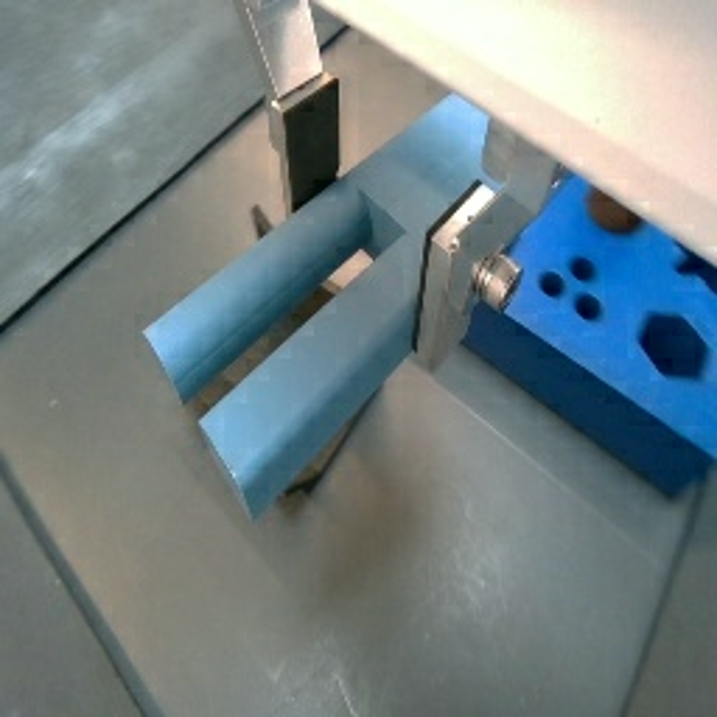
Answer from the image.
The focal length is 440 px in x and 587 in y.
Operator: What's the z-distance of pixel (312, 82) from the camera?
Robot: approximately 13.7 centimeters
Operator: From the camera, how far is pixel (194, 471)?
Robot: approximately 32.3 centimeters
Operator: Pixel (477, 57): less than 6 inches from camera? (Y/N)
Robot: Y
